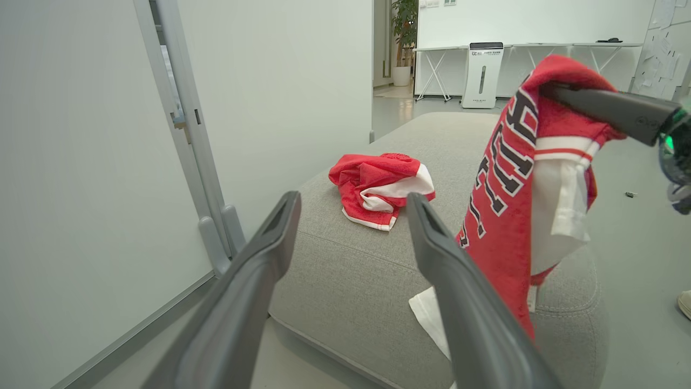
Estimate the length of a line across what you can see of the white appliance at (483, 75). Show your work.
Actual size ≈ 28.7 cm
Endpoints: (466, 73), (498, 77)
Size in pixels = √((498 − 466)² + (77 − 73)²) = 32 px
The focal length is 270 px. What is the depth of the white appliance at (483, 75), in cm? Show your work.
Distance = focal length × actual size ÷ size in pixels = 270 × 28.7 ÷ 32 = 242.2 cm
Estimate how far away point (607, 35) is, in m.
1.949
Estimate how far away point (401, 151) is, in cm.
64.3
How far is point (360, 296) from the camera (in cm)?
37.1
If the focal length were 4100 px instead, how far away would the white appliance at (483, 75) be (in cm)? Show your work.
Distance = focal length × actual size ÷ size in pixels = 4100 × 28.7 ÷ 32 = 3677.2 cm
